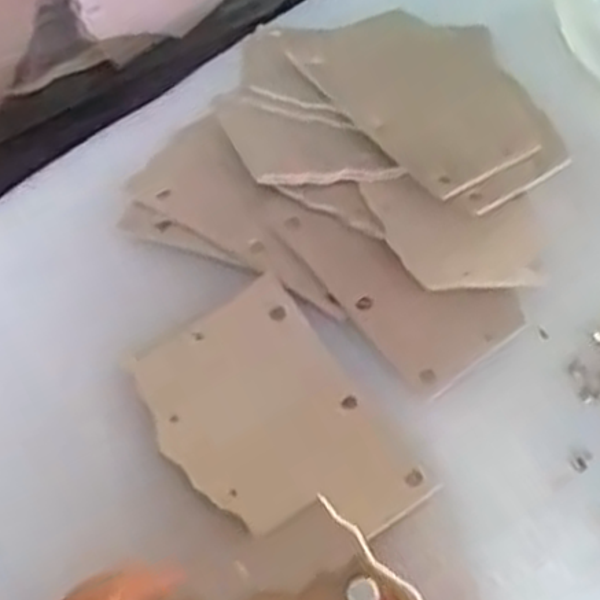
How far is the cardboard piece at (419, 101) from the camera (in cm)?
35.1
